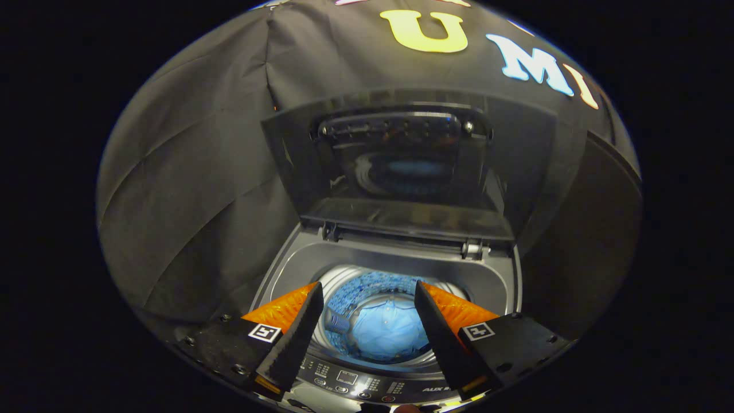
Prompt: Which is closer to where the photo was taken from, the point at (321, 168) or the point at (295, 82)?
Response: The point at (321, 168)

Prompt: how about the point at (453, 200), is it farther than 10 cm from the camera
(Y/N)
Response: Y

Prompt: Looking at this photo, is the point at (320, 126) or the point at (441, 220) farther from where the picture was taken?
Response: The point at (441, 220)

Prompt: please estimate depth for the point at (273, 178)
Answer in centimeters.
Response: 64.6 cm

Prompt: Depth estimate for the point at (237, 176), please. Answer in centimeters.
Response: 53.1 cm

